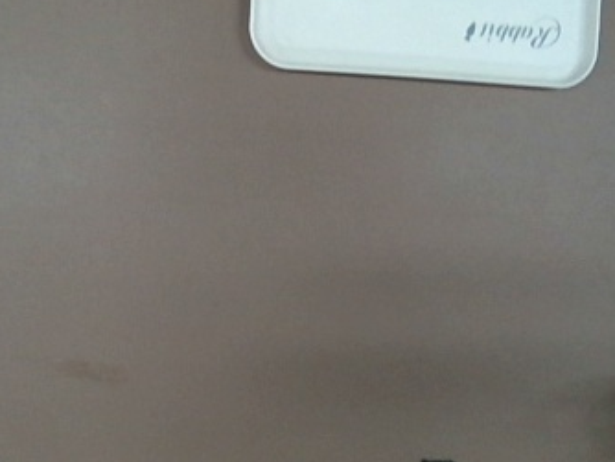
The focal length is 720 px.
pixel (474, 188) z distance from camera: 26 inches
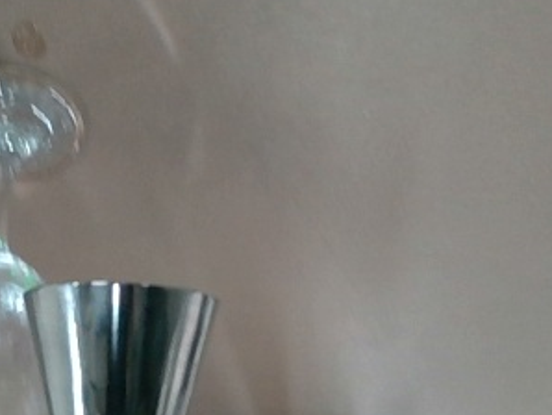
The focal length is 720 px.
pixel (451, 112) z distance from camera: 15 inches
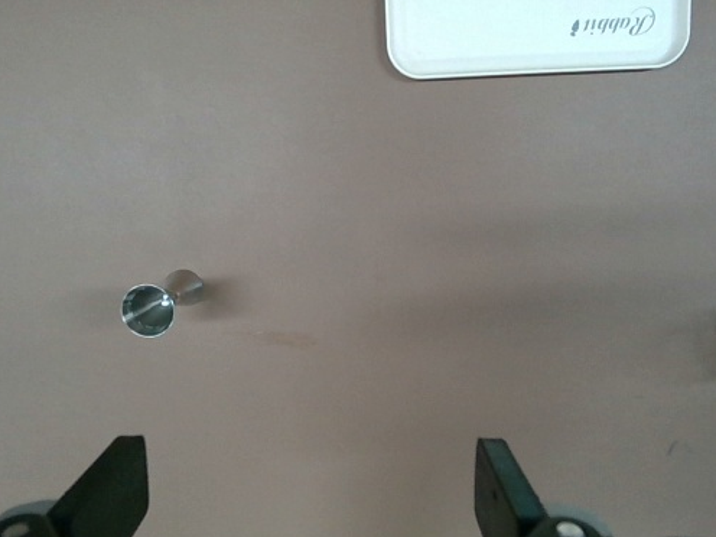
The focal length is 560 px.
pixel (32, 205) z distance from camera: 23 inches
